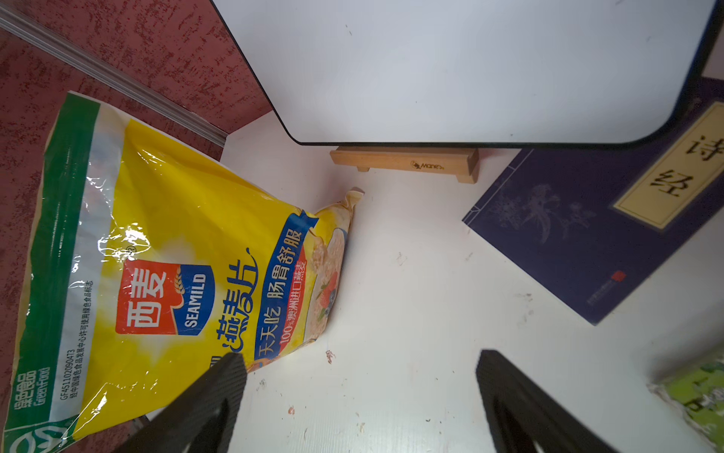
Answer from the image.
Q1. Would the right arm have the shorter reach to the dark blue book, if arms stood at the photo's left and right edges?
A1. yes

Q2. If the dark blue book were removed, would the number of items to the right of the gripper, from the camera's view, go down?
A2. yes

